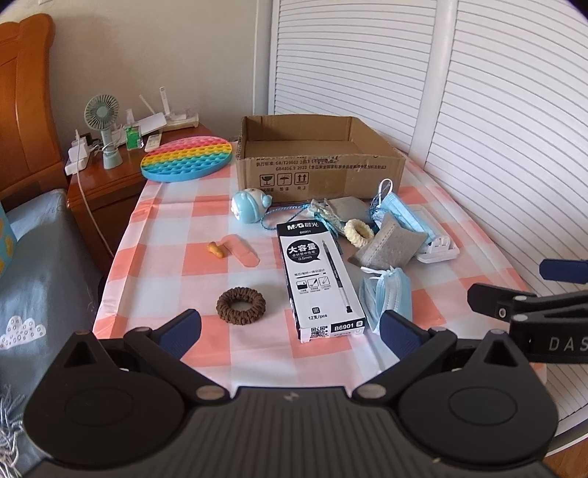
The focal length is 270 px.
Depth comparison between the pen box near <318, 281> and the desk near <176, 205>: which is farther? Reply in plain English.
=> Of the pair the pen box near <318, 281> and the desk near <176, 205>, the one farther out is the desk.
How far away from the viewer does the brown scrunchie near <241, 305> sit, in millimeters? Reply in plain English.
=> From the lens, the brown scrunchie near <241, 305> is about 271mm away.
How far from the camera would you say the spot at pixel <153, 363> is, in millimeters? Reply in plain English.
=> The z-distance from the camera to the spot at pixel <153, 363> is 69mm.
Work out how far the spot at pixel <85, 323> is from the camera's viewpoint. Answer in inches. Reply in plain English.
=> From the lens, the spot at pixel <85, 323> is about 17.6in away.
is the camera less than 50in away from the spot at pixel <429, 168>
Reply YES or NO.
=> YES
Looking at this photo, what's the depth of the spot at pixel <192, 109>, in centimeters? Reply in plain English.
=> The spot at pixel <192, 109> has a depth from the camera of 94.9cm.
